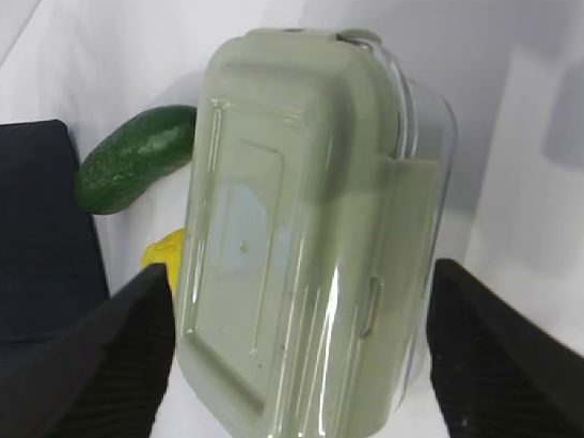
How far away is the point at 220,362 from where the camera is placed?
0.627ft

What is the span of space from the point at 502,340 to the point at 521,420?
0.043 ft

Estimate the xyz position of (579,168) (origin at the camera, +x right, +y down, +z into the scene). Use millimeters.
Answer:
(81, -14, 146)

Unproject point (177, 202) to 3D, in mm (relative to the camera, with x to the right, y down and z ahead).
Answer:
(-75, -11, 344)

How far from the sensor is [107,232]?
445 millimetres

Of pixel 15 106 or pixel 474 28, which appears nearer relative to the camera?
pixel 474 28

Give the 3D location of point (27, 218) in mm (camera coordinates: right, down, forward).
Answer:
(-210, -1, 424)

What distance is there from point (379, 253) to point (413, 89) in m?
0.076

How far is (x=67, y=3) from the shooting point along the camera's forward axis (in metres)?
0.523

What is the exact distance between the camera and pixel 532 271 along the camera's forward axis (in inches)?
6.26

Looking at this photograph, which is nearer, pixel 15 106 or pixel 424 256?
pixel 424 256

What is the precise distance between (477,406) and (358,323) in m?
0.053

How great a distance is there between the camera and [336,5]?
219 mm

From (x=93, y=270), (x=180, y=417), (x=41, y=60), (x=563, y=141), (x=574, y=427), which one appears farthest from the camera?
(x=41, y=60)

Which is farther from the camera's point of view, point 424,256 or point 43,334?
point 43,334

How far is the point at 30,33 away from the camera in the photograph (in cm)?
64.3

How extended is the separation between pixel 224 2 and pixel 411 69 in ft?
0.479

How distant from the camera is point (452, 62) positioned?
0.578ft

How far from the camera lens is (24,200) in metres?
0.429

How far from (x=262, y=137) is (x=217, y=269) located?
0.176ft

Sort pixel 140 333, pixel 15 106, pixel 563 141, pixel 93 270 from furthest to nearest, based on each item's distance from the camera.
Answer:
pixel 15 106 → pixel 93 270 → pixel 563 141 → pixel 140 333

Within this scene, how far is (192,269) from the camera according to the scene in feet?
0.669
